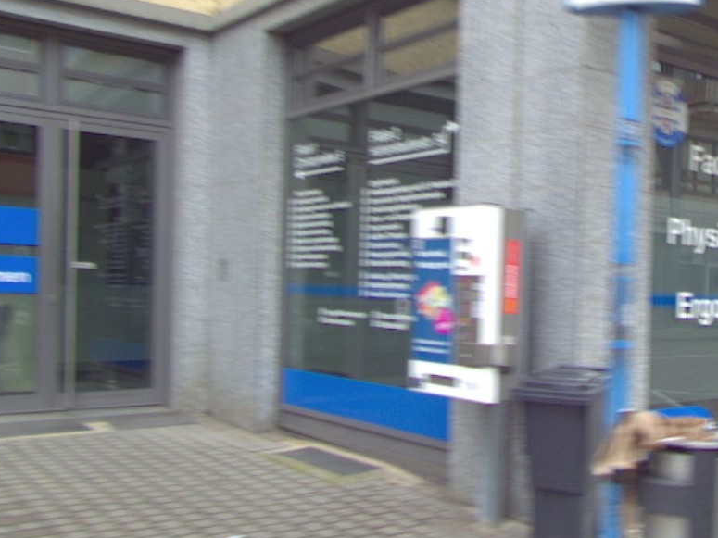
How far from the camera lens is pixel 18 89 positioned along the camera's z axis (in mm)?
8539

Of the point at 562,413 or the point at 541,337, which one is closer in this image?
the point at 562,413

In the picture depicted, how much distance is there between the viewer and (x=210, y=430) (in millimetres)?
8359

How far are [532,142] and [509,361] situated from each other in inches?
49.6

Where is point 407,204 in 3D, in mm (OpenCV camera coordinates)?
(363, -452, 6696)

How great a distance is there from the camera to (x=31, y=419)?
332 inches

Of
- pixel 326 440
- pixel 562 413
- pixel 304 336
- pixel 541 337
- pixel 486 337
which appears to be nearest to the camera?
pixel 562 413

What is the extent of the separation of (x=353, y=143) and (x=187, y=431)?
16.8 ft

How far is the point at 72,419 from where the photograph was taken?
8.50 metres

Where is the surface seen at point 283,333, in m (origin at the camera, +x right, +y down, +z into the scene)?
(-0.64, 0.55, 8.27)

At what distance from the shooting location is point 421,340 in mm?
5210

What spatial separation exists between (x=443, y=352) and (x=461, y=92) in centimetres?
166

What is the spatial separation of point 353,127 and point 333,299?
4.99 m

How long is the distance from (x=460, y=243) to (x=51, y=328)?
4.88 meters

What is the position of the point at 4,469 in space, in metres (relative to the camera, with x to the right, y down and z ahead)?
(-2.42, 1.34, 6.75)

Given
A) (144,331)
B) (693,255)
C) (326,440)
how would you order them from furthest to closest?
(144,331) > (326,440) > (693,255)

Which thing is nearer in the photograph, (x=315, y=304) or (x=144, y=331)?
(x=315, y=304)

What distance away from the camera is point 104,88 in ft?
29.3

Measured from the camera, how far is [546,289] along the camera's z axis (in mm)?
5161

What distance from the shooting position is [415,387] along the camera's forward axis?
17.4ft

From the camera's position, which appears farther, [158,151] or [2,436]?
[158,151]

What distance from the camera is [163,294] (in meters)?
9.12

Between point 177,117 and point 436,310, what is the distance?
15.8 ft
